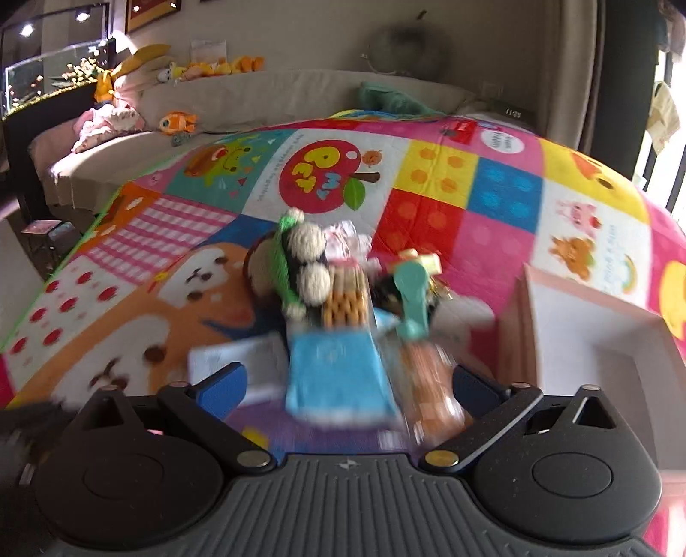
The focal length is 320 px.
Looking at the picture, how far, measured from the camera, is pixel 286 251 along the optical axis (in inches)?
7.83

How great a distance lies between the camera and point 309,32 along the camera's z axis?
104.2 centimetres

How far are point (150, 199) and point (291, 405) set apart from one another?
498 millimetres

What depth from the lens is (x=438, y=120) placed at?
47.7 centimetres

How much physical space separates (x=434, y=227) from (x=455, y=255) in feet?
0.141

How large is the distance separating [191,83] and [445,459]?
1.744 m

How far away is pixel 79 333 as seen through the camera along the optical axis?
23.9cm

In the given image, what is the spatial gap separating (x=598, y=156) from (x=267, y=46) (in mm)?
1416

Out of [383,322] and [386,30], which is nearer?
[383,322]

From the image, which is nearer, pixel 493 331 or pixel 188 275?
pixel 493 331

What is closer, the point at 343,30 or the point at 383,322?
the point at 383,322

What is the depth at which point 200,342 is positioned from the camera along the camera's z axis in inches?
9.72

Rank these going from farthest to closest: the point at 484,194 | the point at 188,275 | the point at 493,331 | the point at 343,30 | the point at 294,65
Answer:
the point at 294,65 > the point at 343,30 > the point at 484,194 > the point at 188,275 > the point at 493,331

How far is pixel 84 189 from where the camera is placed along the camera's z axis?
3.005ft

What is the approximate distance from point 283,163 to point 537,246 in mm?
370

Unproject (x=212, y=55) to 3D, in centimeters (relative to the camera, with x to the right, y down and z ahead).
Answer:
(-71.5, -123.8, 124.5)

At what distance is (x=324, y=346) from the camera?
0.201 meters

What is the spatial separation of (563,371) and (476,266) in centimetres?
16.0

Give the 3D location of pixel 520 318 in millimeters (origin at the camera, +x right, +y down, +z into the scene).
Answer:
(136, 23, 226)

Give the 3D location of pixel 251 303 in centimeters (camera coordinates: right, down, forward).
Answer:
(-9.1, 1.3, 29.0)

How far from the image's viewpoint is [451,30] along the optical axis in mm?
848

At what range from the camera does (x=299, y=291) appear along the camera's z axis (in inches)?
7.94

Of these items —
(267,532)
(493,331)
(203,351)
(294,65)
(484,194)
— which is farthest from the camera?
(294,65)
